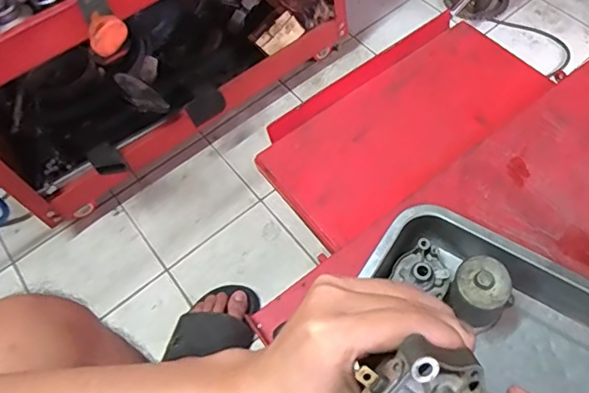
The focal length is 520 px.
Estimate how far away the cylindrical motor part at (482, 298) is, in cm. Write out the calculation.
Opposite edges: (503, 264), (458, 318)
Actual span ≈ 6.5 cm
Apparent span = sqrt((503 - 458)^2 + (318 - 264)^2) = 70 px
Depth = focal length * actual span / apparent span = 520 * 6.5 / 70 = 48.3 cm
